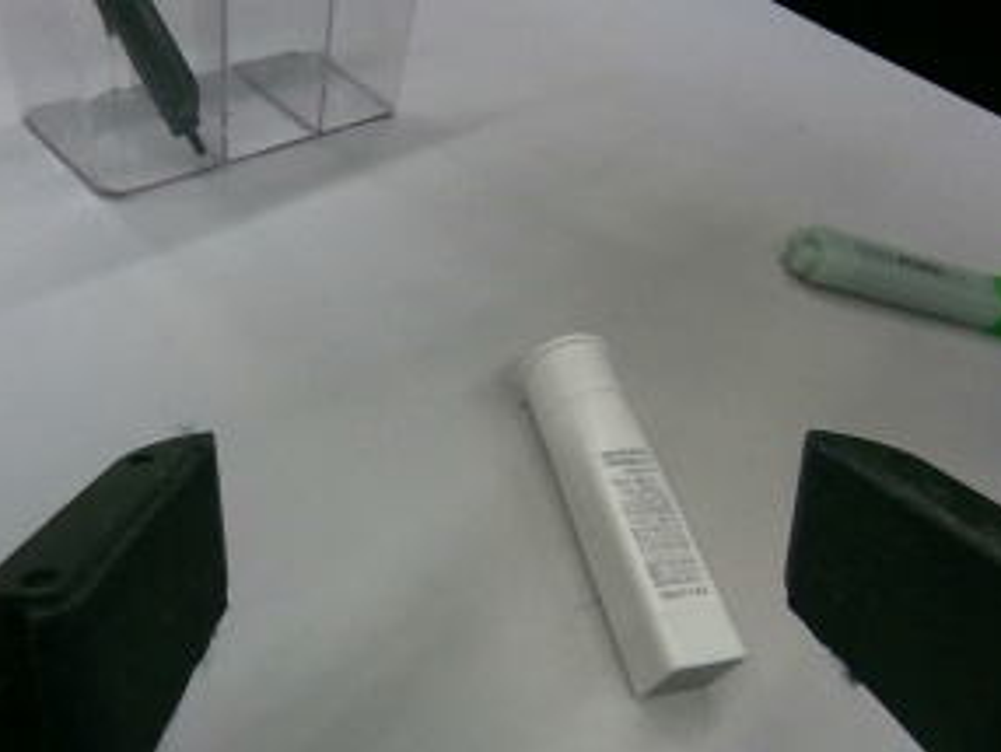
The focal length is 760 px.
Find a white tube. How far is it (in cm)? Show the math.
Pixel: (624, 515)
Opposite edges: (567, 337), (692, 683)
Span in the image = sqrt((692 - 567)^2 + (683 - 337)^2) = 368 px
Real span: about 8.9 cm
Depth = focal length * real span / span in the image = 760 * 8.9 / 368 = 18.4 cm
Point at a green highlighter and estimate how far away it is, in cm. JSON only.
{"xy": [950, 288], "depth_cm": 28.3}
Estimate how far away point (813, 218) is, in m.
0.326
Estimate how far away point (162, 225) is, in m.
0.235
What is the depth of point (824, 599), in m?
0.091
